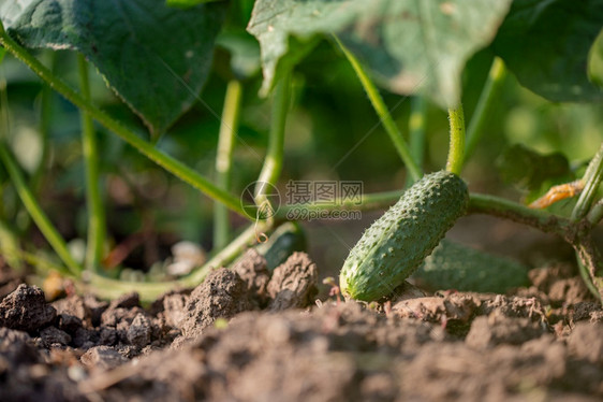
Give the depth of the cucumber located at (403, 237) relative to the camera. I need it in centimeters. Leave out the unit. -> 53.8
How far does the camera sit from the small stone located at (103, 358) (centimeters)? Leave out the unit. -> 47.7
What's the length of the vector from the green stem located at (90, 180) to the small stone located at (103, 358) (centimeters)? Leave out the unit. -> 27.5
